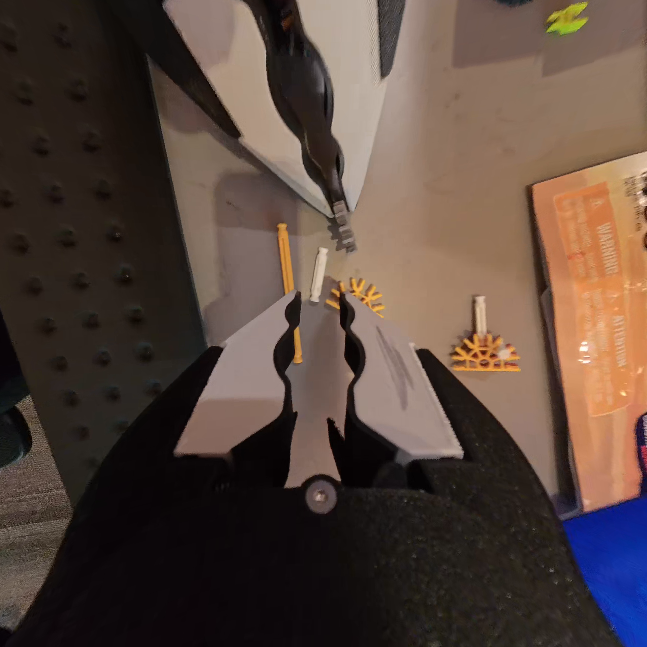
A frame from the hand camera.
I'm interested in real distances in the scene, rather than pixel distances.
The segment joining the spot at pixel (x=161, y=246) and the spot at pixel (x=500, y=1) has a length of 23.3 cm.
The segment joining the spot at pixel (x=285, y=270) and the spot at pixel (x=95, y=239) has a length of 9.9 cm.
The segment joining the spot at pixel (x=92, y=163) and the spot at pixel (x=311, y=122) has a length of 11.6 cm.
Along the camera's viewing axis, the spot at pixel (x=177, y=88) is 14.8 cm out.
By my estimate, the spot at pixel (x=311, y=122) is 15.7 cm from the camera.
